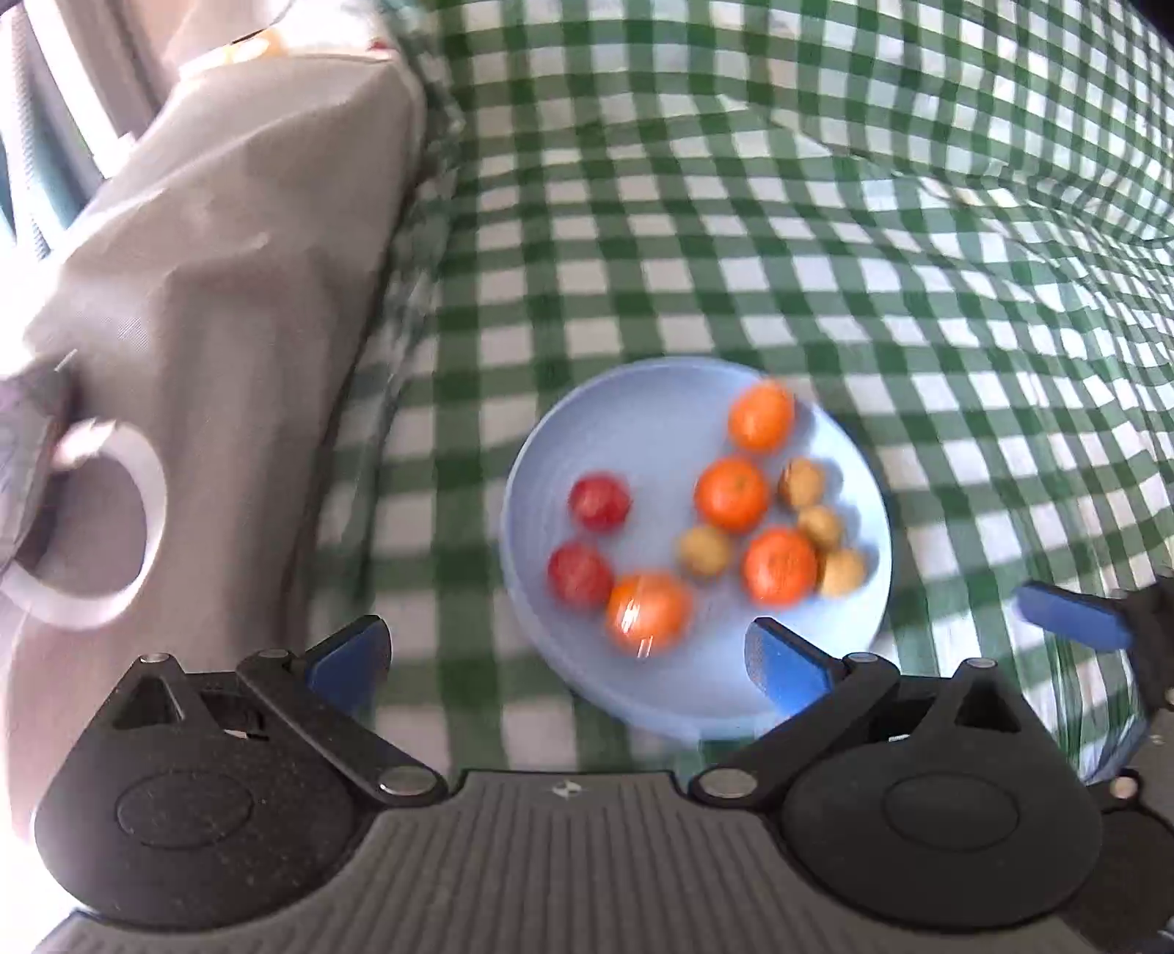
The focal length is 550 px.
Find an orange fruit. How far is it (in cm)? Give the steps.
Location: (731, 494)
Edge pixels: (699, 477), (765, 511)
Apparent size = √((765 − 699)² + (511 − 477)²) = 74 px
True size ≈ 3.7 cm
Depth = focal length × true size ÷ apparent size = 550 × 3.7 ÷ 74 = 27.5 cm
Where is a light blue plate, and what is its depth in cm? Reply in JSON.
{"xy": [650, 422], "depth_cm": 29.4}
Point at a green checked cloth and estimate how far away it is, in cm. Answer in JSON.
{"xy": [910, 210], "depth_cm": 40.2}
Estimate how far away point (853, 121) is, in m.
0.426
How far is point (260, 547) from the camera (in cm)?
18.4
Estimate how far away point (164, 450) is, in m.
0.152
